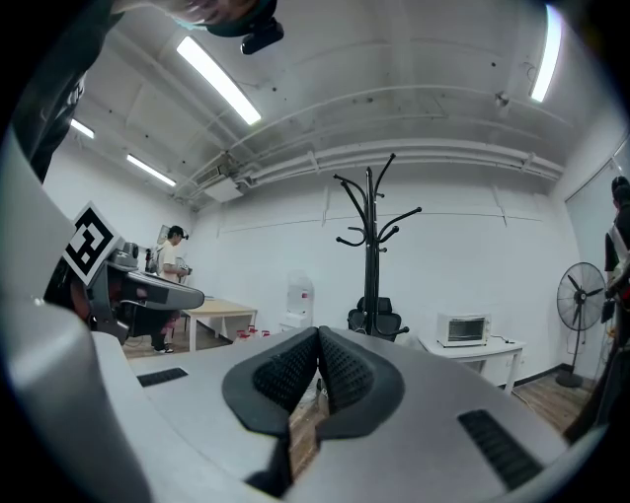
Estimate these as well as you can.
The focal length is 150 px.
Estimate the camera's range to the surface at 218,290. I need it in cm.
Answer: 285.8
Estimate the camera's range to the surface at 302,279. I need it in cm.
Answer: 184.8
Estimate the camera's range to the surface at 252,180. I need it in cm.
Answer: 261.7
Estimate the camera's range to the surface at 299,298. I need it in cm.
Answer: 179.1
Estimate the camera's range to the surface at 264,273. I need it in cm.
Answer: 242.6
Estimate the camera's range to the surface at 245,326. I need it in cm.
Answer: 231.6
